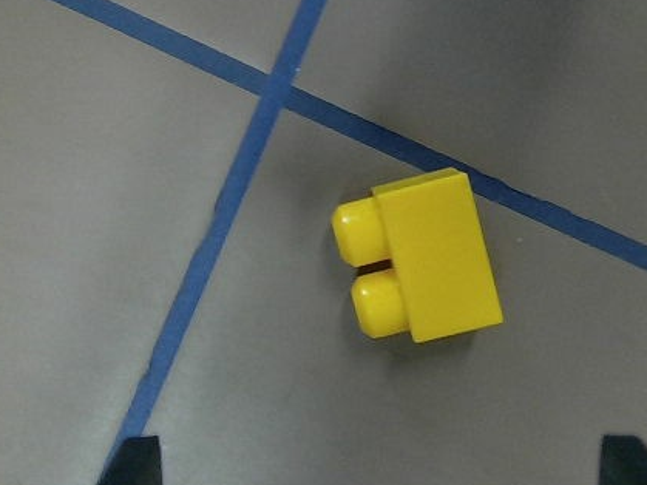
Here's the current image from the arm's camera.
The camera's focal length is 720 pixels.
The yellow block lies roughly 133 mm from the fingertips.
